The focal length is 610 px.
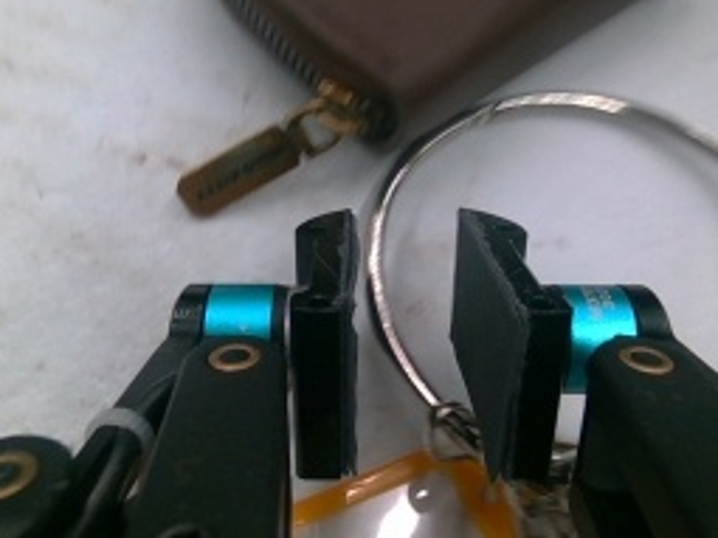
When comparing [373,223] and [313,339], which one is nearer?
[313,339]

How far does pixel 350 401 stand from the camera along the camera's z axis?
8.1cm

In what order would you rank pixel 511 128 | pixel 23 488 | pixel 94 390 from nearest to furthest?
pixel 23 488
pixel 94 390
pixel 511 128

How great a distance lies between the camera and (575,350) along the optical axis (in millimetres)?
77

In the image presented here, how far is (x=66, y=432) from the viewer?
0.346 feet

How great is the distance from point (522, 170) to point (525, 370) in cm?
6.7

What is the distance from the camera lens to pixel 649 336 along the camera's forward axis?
0.255 ft

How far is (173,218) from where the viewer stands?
4.69 inches

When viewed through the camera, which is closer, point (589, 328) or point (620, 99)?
point (589, 328)

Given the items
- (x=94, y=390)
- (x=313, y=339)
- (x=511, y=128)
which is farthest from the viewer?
(x=511, y=128)

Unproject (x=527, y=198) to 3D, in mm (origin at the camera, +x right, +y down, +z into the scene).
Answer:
(36, -15, 129)

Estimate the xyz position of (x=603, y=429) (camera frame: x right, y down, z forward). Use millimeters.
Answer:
(27, 18, 69)

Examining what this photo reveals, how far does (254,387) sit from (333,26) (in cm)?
7.0

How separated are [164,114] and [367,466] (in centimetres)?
8.1

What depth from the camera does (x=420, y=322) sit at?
118 mm

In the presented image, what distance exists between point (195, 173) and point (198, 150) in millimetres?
12

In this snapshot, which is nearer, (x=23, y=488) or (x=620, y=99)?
(x=23, y=488)

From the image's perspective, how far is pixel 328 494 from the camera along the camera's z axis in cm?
10.7

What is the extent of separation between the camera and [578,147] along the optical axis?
134 mm

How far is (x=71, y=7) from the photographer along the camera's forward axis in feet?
0.432

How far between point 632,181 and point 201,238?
0.092 meters

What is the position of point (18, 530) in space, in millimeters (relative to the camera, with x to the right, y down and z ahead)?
(-28, 22, 50)
